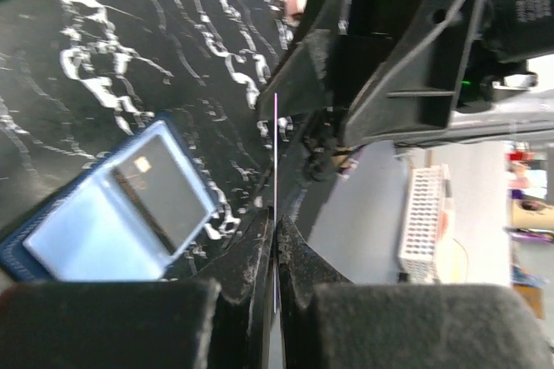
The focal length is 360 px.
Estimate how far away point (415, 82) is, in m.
0.198
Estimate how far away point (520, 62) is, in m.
0.282
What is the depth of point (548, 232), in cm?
244.4
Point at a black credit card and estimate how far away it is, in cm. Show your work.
Pixel: (149, 175)
Endpoints: (134, 153), (192, 233)
Span in the image = sqrt((192 - 134)^2 + (233 - 153)^2) = 99 px
Real span: about 8.3 cm
Depth = focal length * real span / span in the image = 360 * 8.3 / 99 = 30.2 cm
